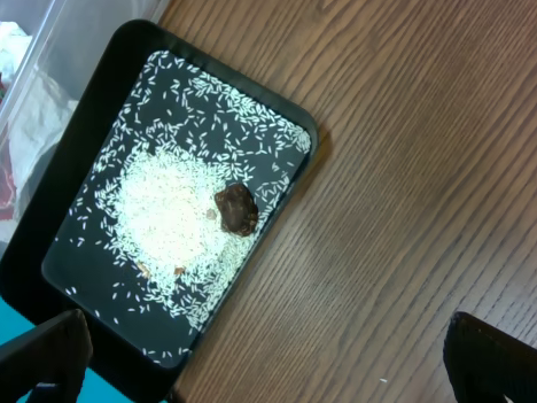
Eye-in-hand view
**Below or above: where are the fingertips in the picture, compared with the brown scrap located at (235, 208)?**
below

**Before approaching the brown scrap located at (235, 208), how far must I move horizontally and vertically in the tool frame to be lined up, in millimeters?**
25mm to the left, 65mm down

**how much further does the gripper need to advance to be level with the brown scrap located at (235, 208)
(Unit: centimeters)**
roughly 19.9cm

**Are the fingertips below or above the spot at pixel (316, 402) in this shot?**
above

